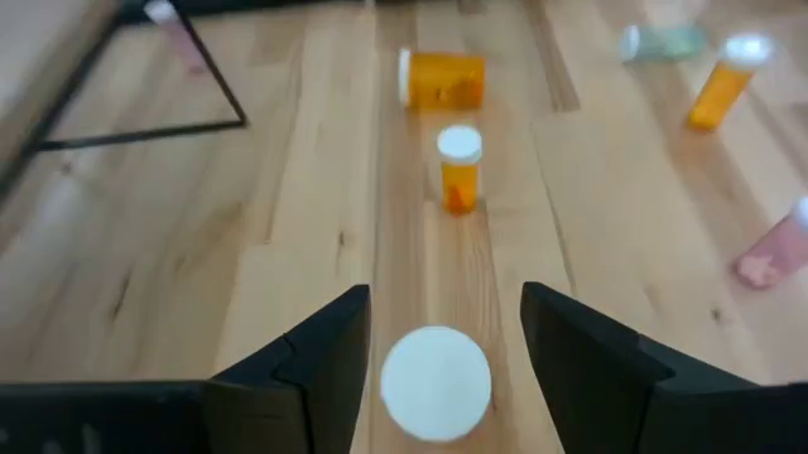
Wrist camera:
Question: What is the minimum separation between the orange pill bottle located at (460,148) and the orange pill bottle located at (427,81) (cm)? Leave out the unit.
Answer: 9.3

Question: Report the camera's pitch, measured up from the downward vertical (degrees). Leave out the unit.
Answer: 34

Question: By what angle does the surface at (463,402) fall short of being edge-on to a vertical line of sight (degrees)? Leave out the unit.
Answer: 86

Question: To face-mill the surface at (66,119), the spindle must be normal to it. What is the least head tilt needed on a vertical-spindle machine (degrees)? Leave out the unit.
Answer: 0

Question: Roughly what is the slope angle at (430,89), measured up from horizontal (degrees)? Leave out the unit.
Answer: 82

